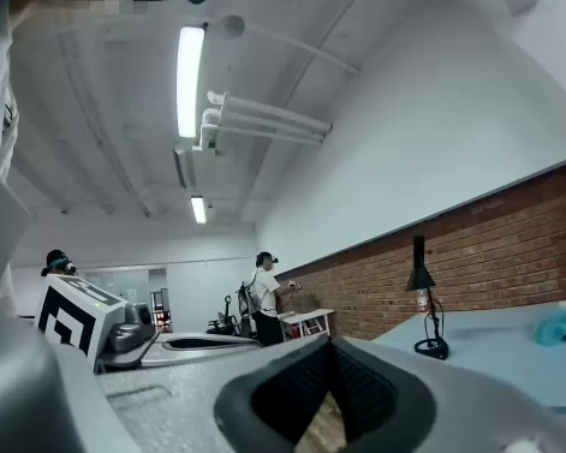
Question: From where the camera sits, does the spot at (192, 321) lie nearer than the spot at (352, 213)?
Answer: no

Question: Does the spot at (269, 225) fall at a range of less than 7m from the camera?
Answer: yes

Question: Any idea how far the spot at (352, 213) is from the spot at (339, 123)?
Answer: 0.99m

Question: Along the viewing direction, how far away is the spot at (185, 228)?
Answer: 4.68m

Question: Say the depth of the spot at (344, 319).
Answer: 1.84m

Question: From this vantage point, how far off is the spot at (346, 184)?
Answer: 1.64m

